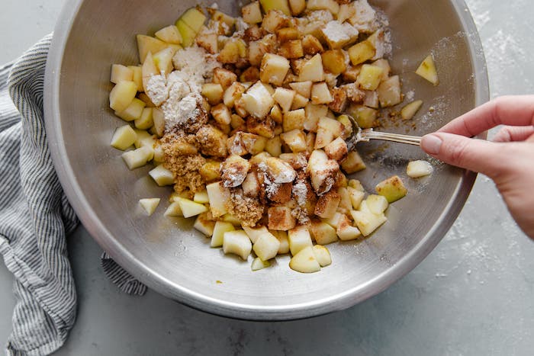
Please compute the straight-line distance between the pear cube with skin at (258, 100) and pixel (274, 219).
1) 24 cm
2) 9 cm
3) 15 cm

2) 9 cm

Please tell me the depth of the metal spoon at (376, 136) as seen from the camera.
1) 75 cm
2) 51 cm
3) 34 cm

2) 51 cm

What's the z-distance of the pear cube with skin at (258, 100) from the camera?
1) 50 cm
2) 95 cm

1) 50 cm

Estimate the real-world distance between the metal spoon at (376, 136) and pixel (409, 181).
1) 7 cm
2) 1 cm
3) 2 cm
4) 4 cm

4) 4 cm

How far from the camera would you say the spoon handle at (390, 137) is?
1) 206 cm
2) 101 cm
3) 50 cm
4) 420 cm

3) 50 cm

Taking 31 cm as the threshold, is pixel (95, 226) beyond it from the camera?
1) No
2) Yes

2) Yes

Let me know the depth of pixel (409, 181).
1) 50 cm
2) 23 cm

1) 50 cm

